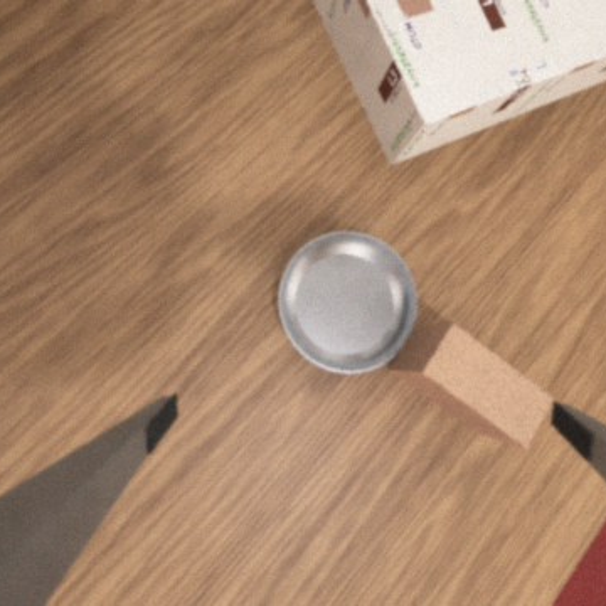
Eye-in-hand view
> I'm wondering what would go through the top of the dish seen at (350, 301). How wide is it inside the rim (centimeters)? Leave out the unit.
9
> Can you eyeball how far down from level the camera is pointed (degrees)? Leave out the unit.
79
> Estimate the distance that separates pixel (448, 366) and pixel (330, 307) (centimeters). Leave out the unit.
9
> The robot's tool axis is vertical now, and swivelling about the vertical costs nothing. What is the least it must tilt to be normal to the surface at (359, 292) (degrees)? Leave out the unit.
0
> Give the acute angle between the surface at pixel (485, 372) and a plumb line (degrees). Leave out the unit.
90
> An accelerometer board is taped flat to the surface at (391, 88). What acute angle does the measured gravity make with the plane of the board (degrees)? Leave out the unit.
0
